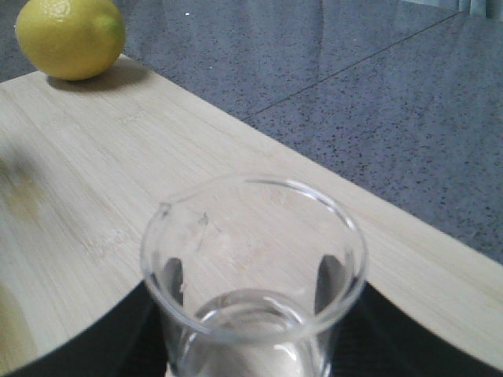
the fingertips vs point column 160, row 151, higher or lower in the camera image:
Lower.
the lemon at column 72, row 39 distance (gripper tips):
22 centimetres.
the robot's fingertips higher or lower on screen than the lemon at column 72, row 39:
Lower.
